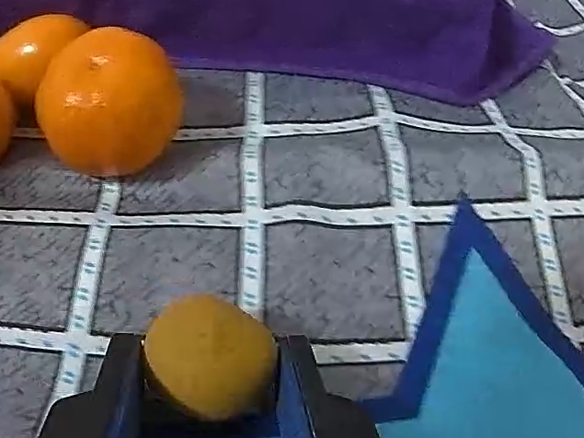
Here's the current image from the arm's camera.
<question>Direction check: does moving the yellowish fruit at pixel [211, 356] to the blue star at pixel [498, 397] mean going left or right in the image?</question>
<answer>right</answer>
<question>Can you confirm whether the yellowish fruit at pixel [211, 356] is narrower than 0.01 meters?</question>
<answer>no</answer>
